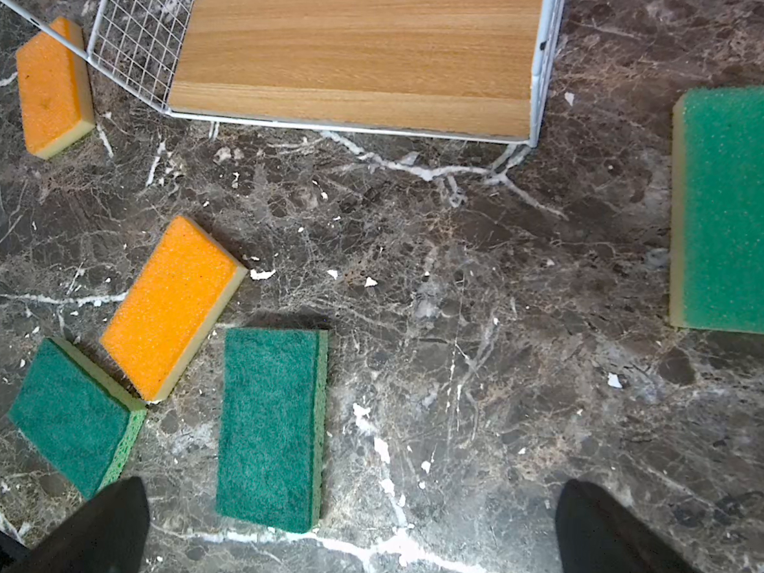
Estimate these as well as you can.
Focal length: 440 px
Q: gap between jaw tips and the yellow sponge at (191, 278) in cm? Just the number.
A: 26.2
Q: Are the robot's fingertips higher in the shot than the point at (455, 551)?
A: yes
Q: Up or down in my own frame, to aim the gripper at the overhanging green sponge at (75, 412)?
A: down
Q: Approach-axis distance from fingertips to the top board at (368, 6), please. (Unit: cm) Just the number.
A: 29.8
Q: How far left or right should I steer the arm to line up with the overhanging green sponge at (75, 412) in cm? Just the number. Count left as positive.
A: +21.8
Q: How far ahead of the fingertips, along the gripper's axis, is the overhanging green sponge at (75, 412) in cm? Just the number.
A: 19.3
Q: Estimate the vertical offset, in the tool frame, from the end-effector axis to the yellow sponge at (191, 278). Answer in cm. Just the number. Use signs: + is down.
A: +7.2
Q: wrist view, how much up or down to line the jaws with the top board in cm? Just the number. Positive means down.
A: -9.8
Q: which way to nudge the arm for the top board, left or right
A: right
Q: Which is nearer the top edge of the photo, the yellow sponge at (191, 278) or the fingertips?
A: the yellow sponge at (191, 278)
